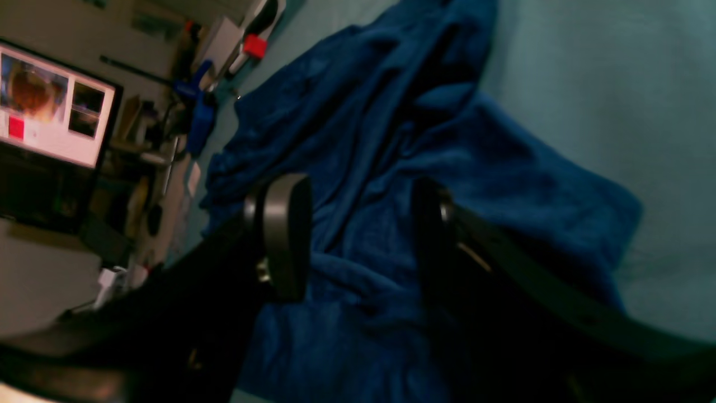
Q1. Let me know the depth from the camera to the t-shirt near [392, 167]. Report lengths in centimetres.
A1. 22 centimetres

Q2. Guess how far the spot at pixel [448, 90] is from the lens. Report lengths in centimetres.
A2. 20 centimetres

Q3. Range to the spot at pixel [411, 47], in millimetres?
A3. 219 millimetres

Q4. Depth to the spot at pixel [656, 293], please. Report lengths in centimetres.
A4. 11 centimetres

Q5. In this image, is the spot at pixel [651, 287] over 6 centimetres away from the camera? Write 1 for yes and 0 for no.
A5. 1

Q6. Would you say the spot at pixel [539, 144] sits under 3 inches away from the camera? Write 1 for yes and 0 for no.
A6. 0

